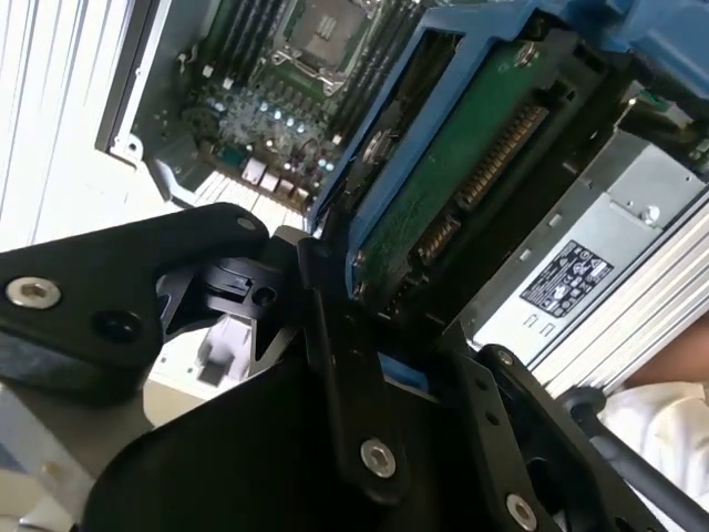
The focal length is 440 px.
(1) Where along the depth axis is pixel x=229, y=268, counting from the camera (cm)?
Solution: 10.6 cm.
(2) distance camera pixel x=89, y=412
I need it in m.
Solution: 0.064 m.
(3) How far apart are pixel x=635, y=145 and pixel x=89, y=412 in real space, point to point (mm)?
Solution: 380 mm.
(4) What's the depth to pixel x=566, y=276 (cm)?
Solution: 36.6 cm.
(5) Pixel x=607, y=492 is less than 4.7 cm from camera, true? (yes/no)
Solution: No.
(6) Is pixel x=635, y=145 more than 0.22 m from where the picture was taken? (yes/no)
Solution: Yes.
